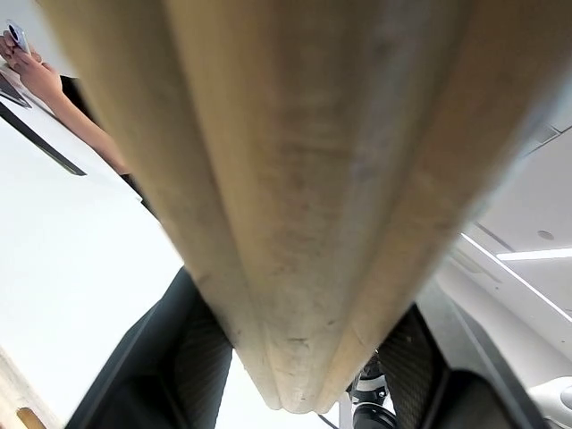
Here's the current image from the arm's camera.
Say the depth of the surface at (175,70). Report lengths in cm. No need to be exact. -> 3
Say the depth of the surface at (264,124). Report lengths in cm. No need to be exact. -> 4
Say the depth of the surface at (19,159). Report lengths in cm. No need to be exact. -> 48
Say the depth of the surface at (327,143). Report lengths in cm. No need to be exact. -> 4
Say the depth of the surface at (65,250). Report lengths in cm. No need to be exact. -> 38
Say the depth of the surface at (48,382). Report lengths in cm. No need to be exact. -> 21
